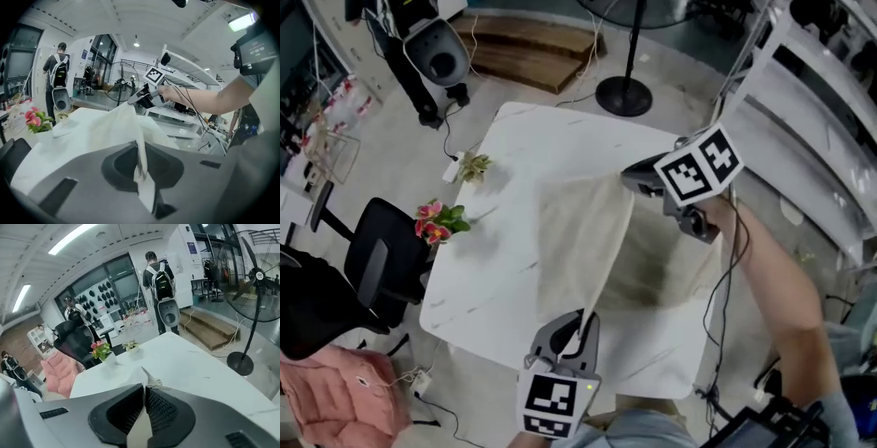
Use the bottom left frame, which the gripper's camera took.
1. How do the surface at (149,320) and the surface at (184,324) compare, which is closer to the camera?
surface at (184,324)
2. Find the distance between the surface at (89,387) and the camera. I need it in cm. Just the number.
35
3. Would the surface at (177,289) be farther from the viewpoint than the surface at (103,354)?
yes
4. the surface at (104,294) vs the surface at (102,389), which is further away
surface at (104,294)
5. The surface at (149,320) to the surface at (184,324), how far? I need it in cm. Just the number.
110
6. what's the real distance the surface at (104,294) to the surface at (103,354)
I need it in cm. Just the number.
324
